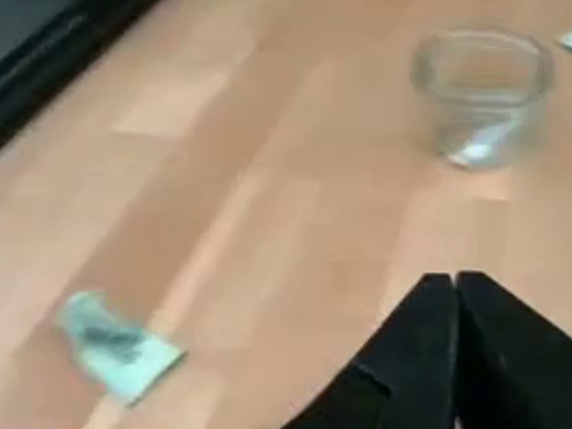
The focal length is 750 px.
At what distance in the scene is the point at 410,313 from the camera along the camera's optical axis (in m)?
0.090

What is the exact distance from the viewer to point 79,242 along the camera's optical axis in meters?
0.370

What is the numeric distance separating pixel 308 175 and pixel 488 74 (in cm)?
11.6

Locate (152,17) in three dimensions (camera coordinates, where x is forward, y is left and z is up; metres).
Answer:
(0.564, 0.098, 0.148)

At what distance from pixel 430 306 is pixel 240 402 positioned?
210 millimetres

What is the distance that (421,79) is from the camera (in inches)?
14.92

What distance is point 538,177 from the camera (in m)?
0.375

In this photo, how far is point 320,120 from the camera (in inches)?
17.17

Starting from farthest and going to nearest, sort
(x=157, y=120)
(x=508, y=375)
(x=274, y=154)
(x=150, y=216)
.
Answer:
(x=157, y=120), (x=274, y=154), (x=150, y=216), (x=508, y=375)

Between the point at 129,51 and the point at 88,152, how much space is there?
121mm

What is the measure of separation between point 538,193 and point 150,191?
200mm

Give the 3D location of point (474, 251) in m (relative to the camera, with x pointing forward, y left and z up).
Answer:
(0.339, -0.088, -0.017)

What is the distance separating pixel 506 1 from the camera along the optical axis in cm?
54.3

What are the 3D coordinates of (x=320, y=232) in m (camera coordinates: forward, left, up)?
(0.359, -0.017, -0.009)

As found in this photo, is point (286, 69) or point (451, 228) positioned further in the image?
point (286, 69)

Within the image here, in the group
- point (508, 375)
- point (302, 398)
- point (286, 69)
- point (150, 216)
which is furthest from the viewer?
point (286, 69)

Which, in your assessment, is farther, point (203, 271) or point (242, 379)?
point (203, 271)

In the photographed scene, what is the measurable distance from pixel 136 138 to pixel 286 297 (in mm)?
158

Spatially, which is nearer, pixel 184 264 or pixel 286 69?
pixel 184 264

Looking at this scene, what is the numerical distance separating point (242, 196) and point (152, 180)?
0.170 ft

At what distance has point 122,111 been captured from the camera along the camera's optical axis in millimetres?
460

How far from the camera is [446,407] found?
0.066 meters

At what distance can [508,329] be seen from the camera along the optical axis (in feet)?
0.272
